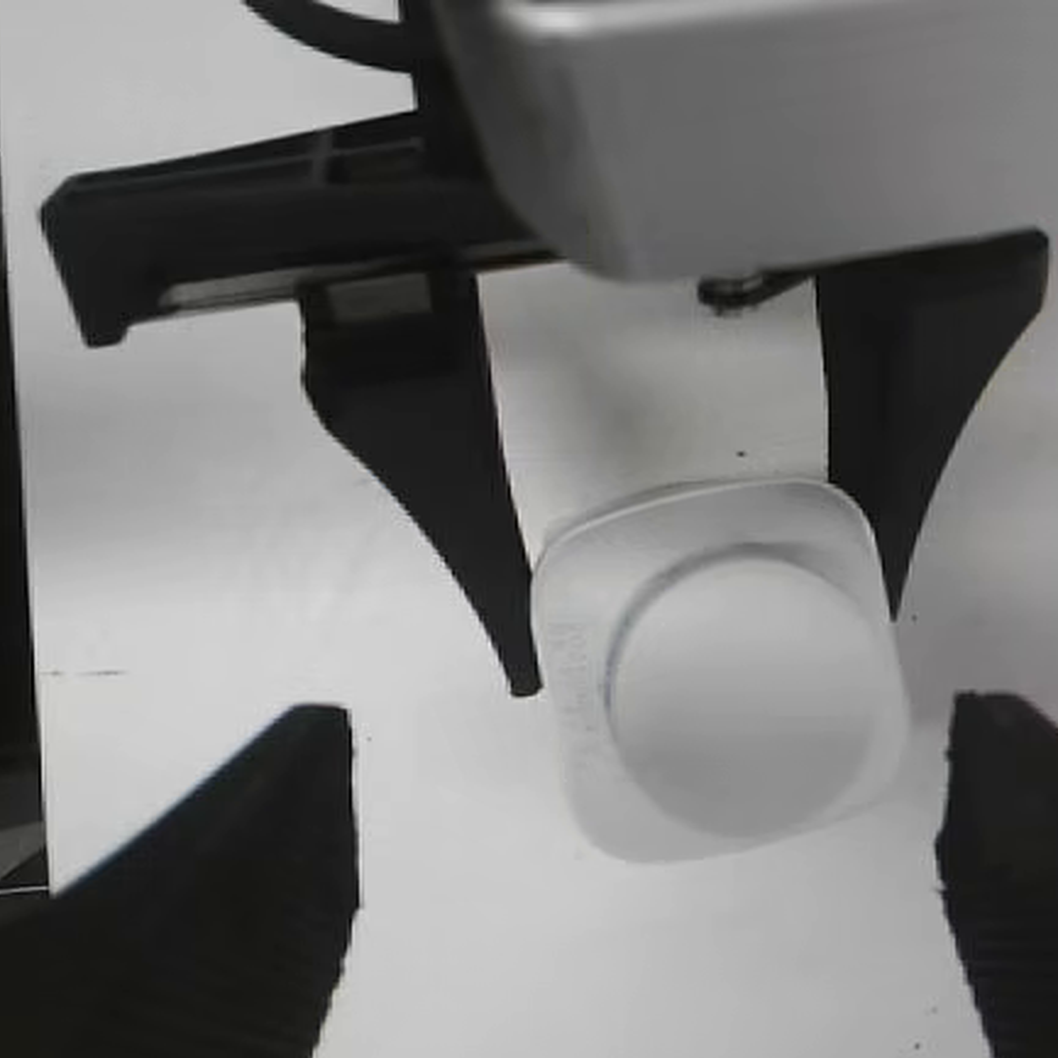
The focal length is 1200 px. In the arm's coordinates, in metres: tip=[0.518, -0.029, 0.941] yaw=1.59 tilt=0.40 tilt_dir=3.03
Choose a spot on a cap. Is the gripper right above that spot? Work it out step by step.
Cap: pixel (751, 685)
Where the gripper would land: (633, 710)
Error right in the picture: about 0.017 m
Error up in the picture: about 0.004 m
Picture right, in the arm's axes = (cos(yaw), sin(yaw)) = (cos(1.59), sin(1.59)) = (-0.019, 1.000)
Picture up, in the arm's axes = (-sin(yaw), cos(yaw)) = (-1.000, -0.019)
Move = error right * picture right + error up * picture up = 0.017 * (-0.019, 1.000) + 0.004 * (-1.000, -0.019) = (-0.004, 0.017) m
Target = tip + move = (0.518, -0.029) + (-0.004, 0.017) = (0.514, -0.012) m
Length of the move = sqrt((-0.004)^2 + 0.017^2) = 0.017 m
Lined up (within 0.02 m)? 0.017 < 0.02, so yes
